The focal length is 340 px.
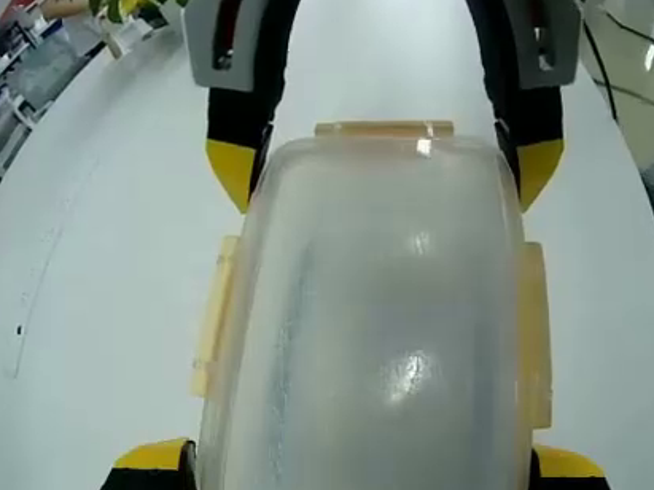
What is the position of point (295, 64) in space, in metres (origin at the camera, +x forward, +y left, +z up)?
(0.321, 0.038, 0.193)

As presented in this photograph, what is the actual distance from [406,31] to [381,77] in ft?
0.362

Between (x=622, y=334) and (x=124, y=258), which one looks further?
(x=124, y=258)

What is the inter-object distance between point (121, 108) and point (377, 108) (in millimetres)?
392

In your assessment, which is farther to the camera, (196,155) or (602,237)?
(196,155)

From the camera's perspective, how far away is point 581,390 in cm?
12.4

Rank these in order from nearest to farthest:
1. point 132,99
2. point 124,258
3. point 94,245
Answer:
point 124,258, point 94,245, point 132,99

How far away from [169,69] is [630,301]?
1.948ft

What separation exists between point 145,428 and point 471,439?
0.191m

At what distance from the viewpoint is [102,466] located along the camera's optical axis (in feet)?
0.532

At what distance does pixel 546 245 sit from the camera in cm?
16.8

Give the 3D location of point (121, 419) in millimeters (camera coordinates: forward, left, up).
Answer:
(177, 145, -111)

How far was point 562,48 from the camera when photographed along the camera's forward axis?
74 millimetres

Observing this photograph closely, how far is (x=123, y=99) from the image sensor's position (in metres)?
0.428

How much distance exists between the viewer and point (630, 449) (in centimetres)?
9.7

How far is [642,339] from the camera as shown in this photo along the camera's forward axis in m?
0.124

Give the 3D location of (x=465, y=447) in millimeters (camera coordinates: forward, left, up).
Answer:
(91, -46, -67)

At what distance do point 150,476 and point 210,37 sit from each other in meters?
0.126

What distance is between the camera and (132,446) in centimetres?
16.6

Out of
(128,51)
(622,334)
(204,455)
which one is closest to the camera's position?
(204,455)

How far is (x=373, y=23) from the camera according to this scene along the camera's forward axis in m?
0.345

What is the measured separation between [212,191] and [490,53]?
21.3 cm

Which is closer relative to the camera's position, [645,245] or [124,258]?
[645,245]
